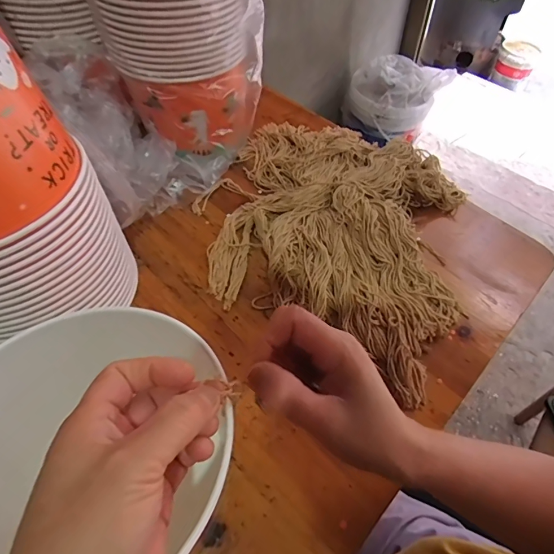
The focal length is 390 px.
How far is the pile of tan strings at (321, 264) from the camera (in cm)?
48.1
